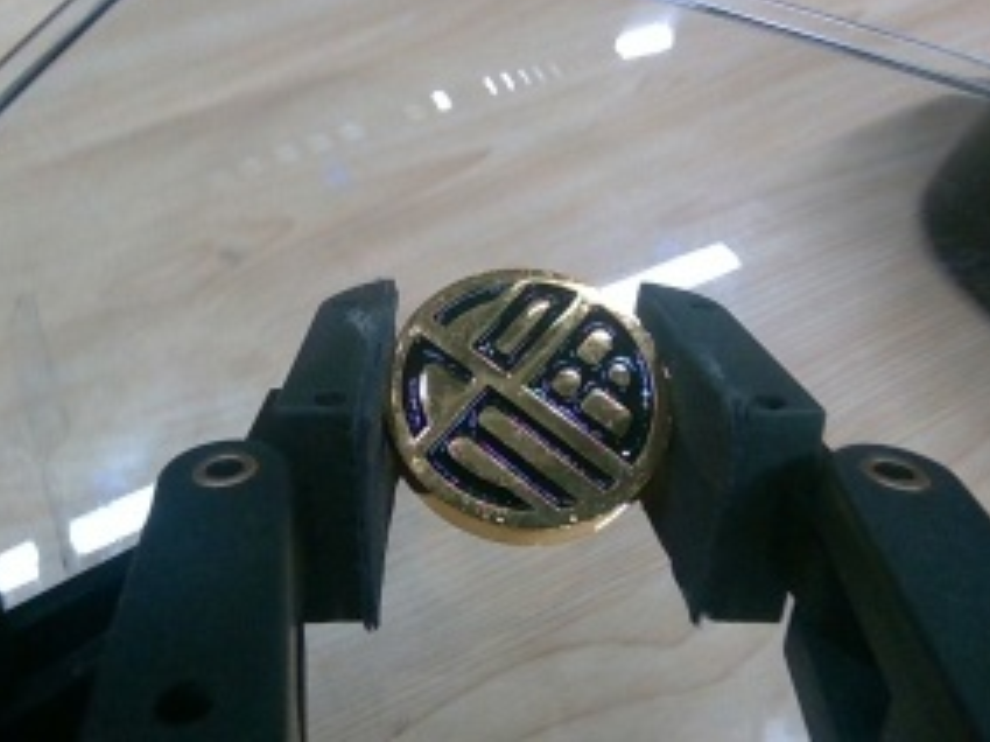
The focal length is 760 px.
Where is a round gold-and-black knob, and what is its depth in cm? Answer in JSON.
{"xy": [526, 407], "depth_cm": 8.7}
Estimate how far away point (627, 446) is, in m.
0.086
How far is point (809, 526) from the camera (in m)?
0.074
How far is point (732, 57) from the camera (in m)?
0.289
